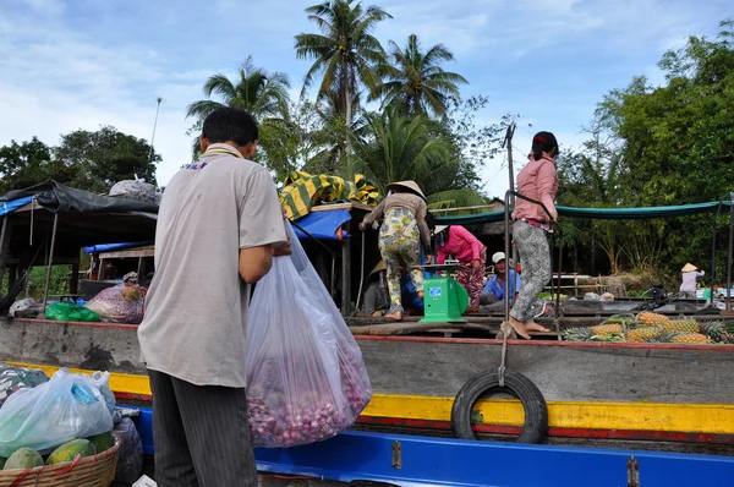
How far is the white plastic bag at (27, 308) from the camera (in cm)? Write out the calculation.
Opposite edges: (9, 307), (42, 307)
Physical size ~ 29.5 cm
Size in pixels = 42 - 9 = 33 px
Focal length ~ 570 px
Depth = focal length * physical size / size in pixels = 570 * 29.5 / 33 = 509.5 cm
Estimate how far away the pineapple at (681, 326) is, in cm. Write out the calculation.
Opposite edges: (662, 325), (699, 325)
Physical size ~ 24.9 cm
Size in pixels = 699 - 662 = 37 px
Depth = focal length * physical size / size in pixels = 570 * 24.9 / 37 = 383.6 cm
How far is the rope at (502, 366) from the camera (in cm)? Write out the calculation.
Opposite edges: (509, 320), (498, 385)
Physical size ~ 38.1 cm
Size in pixels = sqrt((509 - 498)**2 + (385 - 320)**2) = 66 px
Depth = focal length * physical size / size in pixels = 570 * 38.1 / 66 = 329.0 cm
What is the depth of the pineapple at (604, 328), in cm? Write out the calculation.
Opposite edges: (590, 330), (623, 327)
Physical size ~ 21.3 cm
Size in pixels = sqrt((623 - 590)**2 + (330 - 327)**2) = 33 px
Depth = focal length * physical size / size in pixels = 570 * 21.3 / 33 = 367.9 cm
